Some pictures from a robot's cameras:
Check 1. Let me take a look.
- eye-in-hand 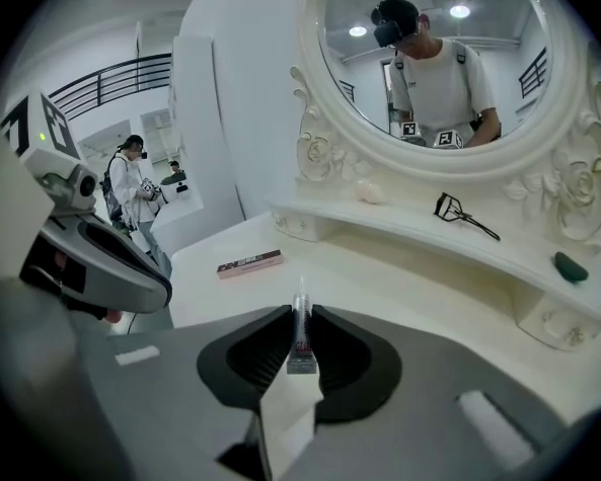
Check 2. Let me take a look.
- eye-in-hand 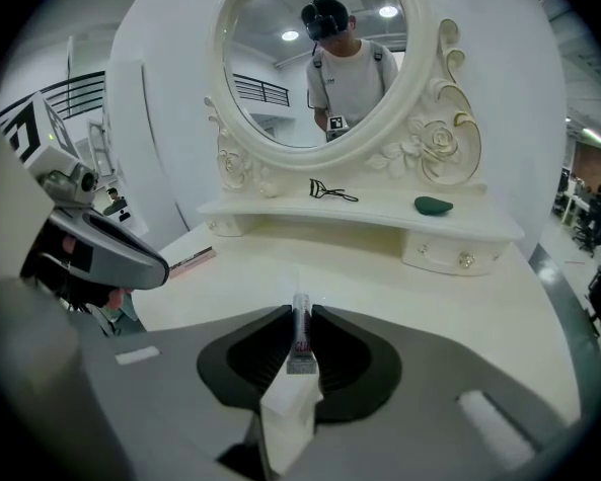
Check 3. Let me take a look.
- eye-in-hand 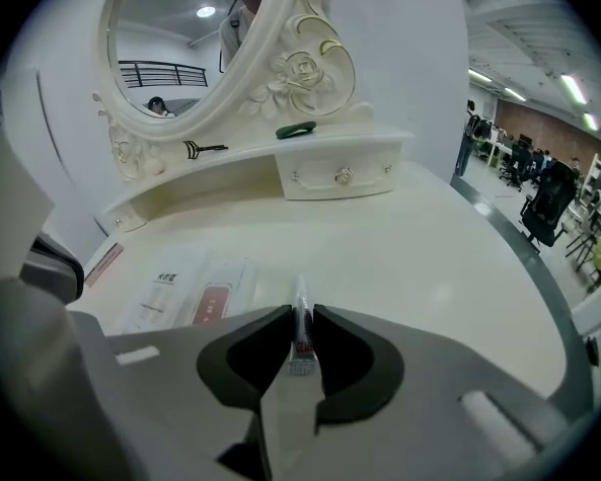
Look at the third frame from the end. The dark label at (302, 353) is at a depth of 0.094 m.
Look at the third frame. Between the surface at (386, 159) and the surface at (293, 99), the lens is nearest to the surface at (386, 159).
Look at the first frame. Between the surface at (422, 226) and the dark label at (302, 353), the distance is 0.199 m.
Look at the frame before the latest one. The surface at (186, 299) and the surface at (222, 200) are 0.307 m apart.
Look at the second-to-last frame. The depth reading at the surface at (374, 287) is 0.204 m.
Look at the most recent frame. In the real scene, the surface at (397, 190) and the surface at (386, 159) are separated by 0.062 m, point to point.
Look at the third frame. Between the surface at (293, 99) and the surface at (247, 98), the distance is 0.086 m.
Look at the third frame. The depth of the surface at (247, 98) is 0.201 m.
